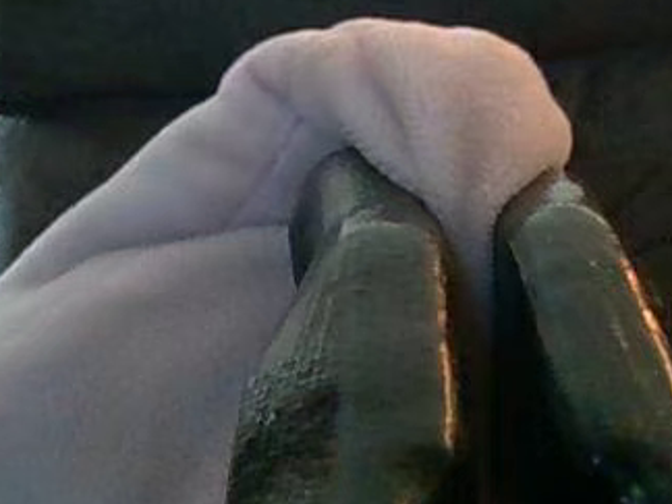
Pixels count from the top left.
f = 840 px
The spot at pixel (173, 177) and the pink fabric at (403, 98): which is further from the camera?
the spot at pixel (173, 177)
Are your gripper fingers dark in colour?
Yes, they're dark.
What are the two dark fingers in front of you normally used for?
Gripping and holding things
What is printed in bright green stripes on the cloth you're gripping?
The cloth has no green stripes; it's a plain, pale pinkish colour.
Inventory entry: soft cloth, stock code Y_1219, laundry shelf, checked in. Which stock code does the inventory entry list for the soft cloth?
Y_1219
